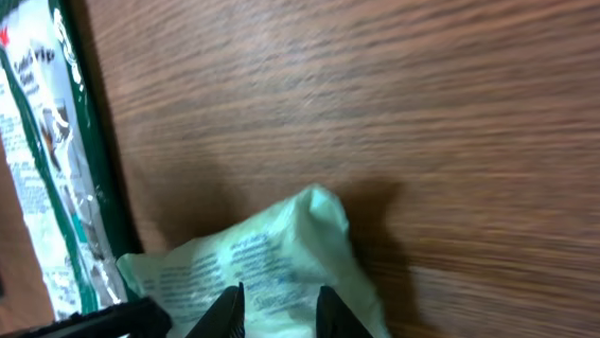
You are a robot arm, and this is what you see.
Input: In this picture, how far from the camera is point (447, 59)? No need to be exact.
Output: Approximately 83 mm
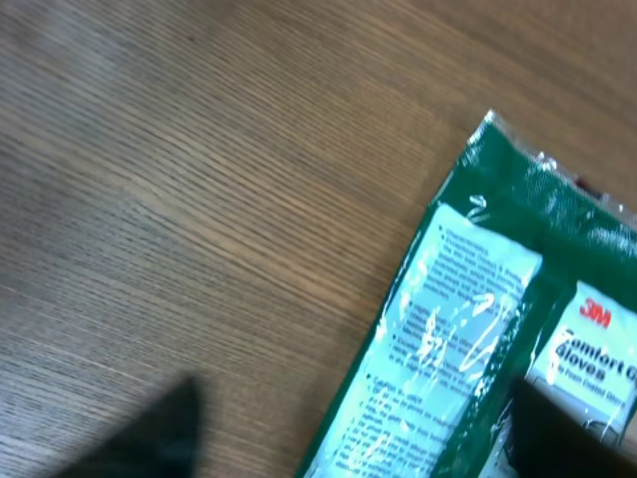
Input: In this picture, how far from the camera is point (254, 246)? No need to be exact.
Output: Approximately 181 mm
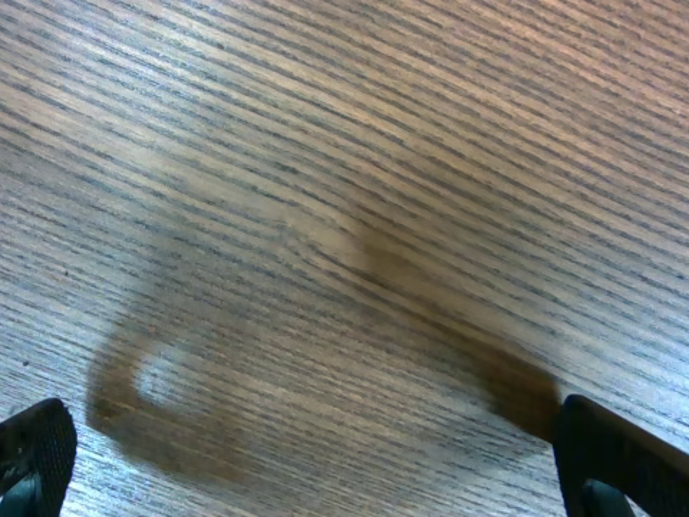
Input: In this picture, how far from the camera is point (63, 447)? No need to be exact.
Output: Approximately 87 mm
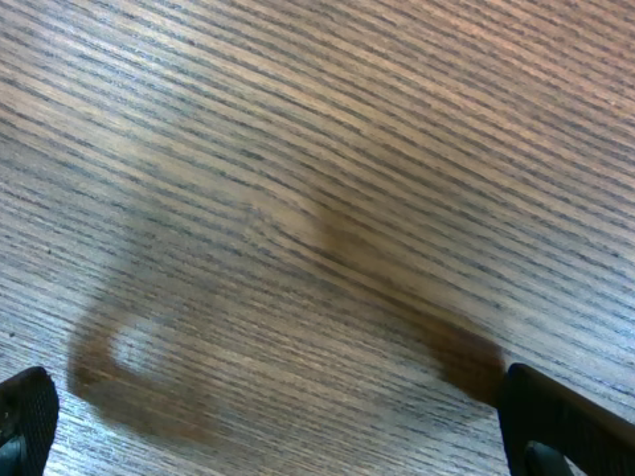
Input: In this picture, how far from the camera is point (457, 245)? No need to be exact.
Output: Approximately 99 mm
